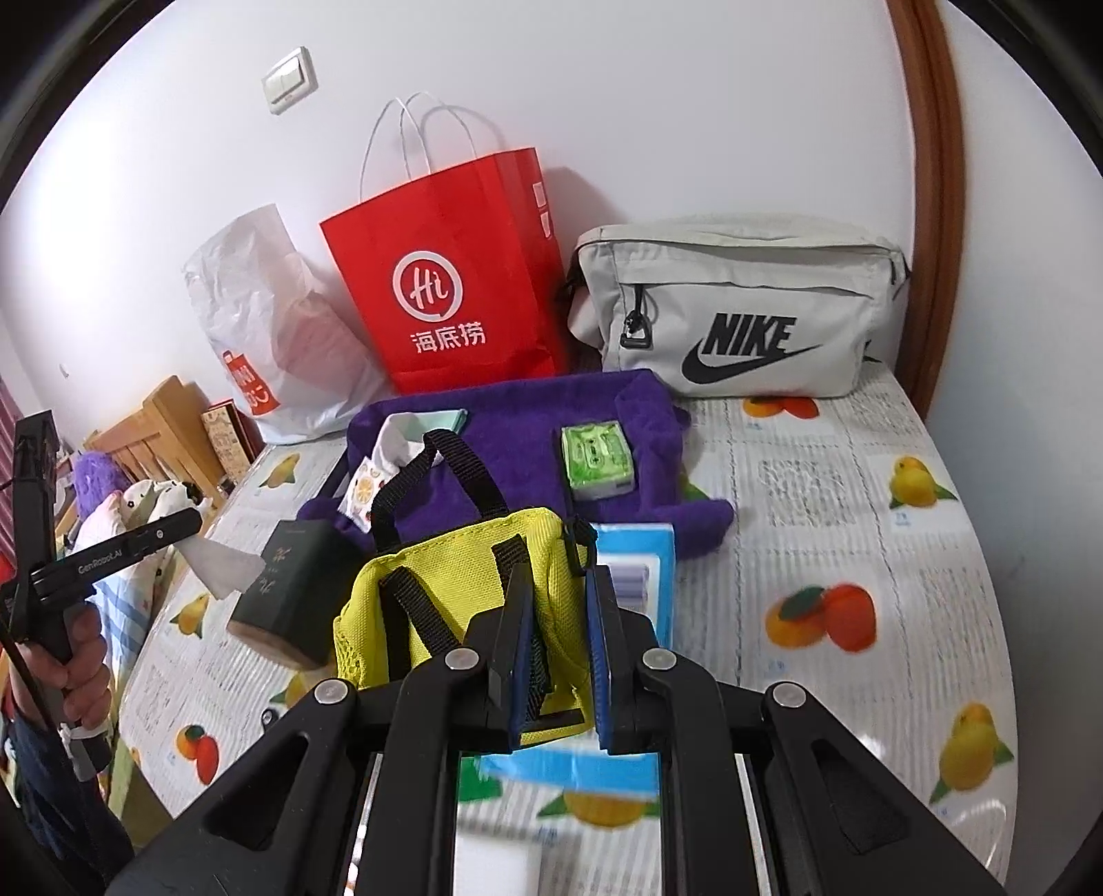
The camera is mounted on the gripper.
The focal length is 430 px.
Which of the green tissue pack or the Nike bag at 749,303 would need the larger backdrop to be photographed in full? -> the Nike bag
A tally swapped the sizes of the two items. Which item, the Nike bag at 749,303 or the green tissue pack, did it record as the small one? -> the Nike bag
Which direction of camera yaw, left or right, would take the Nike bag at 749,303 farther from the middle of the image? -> left
